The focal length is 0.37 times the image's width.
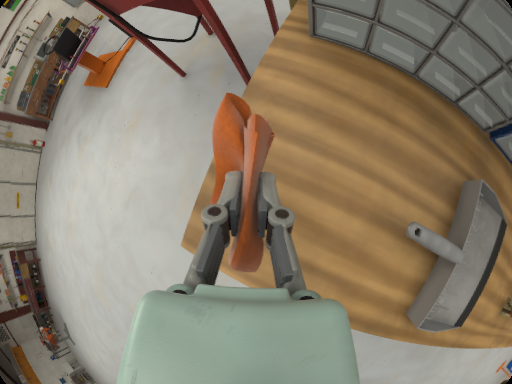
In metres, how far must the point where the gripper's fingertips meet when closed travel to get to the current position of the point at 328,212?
0.149

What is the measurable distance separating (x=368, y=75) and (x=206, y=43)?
1.737 m

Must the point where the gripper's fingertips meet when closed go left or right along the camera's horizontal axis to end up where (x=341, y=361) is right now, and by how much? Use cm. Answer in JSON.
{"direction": "right", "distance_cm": 2.7}

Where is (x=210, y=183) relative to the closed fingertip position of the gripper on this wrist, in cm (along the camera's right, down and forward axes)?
(-6.5, -1.6, 14.9)

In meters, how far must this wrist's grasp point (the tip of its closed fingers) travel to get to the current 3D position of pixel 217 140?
0.052

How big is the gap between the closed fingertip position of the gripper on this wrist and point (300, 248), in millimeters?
152

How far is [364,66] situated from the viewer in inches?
8.94

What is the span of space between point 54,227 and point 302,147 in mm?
4532

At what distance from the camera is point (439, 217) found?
0.642 feet

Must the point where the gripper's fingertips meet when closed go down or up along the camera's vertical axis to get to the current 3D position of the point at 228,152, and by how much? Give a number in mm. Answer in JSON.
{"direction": "up", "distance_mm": 34}

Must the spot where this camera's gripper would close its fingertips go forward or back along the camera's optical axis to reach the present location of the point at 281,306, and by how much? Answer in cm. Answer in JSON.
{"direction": "back", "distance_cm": 8.7}

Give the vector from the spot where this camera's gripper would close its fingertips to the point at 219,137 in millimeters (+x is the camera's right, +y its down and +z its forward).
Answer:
(-24, -45, 6)

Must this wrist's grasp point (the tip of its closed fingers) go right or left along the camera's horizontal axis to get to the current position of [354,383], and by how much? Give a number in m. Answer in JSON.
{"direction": "right", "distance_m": 0.031}

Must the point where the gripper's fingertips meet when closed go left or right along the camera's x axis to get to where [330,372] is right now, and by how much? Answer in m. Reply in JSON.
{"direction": "right", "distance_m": 0.024}

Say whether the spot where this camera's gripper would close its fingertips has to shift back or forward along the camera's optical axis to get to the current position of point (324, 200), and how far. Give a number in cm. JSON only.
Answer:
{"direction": "forward", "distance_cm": 10.8}

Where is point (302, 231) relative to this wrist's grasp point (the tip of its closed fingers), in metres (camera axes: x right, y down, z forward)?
(0.068, 0.051, 0.114)

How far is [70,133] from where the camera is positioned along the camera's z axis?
198.7 cm

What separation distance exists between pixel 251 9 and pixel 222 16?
30.2cm

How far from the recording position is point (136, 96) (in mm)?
1520

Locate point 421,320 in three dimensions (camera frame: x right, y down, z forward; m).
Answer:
(0.246, 0.191, 0.157)
